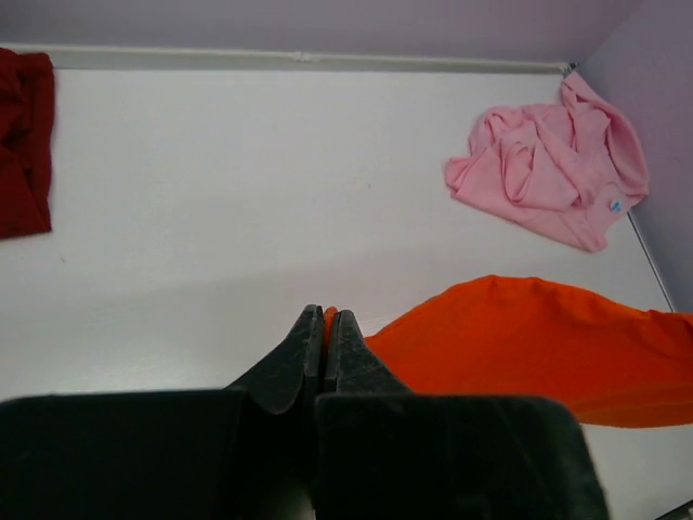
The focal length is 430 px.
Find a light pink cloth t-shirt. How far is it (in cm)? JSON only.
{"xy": [559, 170], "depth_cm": 64.4}
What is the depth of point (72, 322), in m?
0.413
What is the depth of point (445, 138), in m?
0.637
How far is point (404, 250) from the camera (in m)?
0.551
